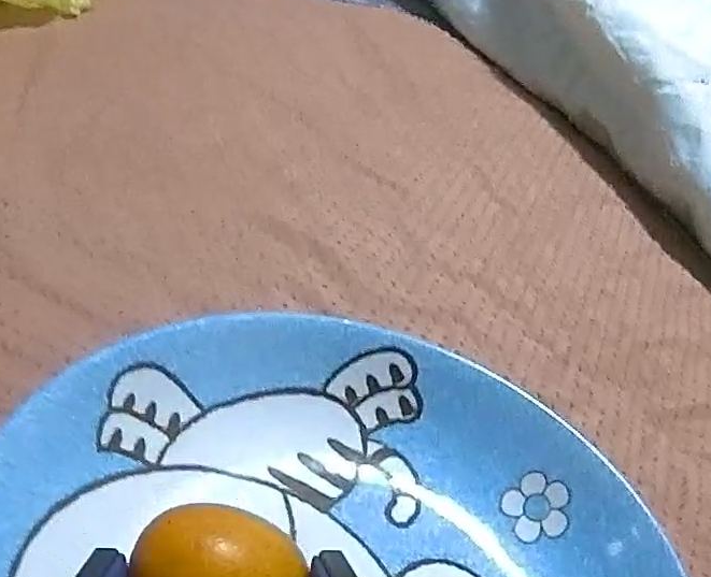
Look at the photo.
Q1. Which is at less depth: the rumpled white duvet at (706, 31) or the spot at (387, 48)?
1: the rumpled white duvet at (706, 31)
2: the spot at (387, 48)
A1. 1

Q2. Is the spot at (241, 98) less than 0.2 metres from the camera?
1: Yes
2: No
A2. 2

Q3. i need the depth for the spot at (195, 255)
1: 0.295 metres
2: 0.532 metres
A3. 1

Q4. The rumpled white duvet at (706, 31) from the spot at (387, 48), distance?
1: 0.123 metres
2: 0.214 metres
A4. 2

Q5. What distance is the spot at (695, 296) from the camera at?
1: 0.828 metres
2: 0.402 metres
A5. 2

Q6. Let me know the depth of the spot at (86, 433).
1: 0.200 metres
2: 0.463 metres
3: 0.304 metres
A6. 1

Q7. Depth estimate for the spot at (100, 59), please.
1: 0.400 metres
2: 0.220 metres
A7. 1

